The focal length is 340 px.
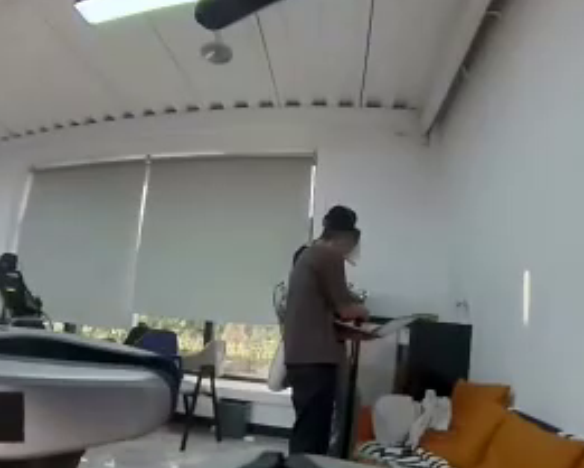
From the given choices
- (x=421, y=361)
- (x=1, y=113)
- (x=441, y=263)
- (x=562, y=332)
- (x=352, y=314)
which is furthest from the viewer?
(x=1, y=113)

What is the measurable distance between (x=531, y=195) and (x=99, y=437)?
6.089ft

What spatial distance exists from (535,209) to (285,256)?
2.19m

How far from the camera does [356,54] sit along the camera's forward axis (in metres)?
2.52

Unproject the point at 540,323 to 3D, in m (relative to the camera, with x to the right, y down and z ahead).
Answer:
(1.101, 0.354, 1.274)

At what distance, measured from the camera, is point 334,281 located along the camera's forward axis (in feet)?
5.05

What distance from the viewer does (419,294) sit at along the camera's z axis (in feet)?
9.11

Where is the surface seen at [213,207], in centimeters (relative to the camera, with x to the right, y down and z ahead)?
(-79.6, -28.6, 342.9)

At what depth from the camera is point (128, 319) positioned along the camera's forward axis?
327.2cm

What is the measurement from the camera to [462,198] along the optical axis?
7.877 feet

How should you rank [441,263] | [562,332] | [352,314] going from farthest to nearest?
1. [441,263]
2. [352,314]
3. [562,332]

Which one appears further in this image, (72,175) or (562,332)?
(72,175)

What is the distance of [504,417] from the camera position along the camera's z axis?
120.0 centimetres

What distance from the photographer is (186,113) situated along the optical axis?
344.8cm

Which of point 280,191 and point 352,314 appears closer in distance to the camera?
point 352,314

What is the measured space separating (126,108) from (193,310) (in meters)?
2.24

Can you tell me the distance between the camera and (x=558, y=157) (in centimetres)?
126.1

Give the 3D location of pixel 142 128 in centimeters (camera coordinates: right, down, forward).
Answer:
(-160.7, -118.5, 349.6)

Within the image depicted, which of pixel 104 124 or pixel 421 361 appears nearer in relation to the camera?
pixel 421 361

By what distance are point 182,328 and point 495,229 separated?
2.86 m

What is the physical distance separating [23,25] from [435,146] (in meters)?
3.61

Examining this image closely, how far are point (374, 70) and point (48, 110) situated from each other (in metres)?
3.37

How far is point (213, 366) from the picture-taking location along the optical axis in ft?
8.06
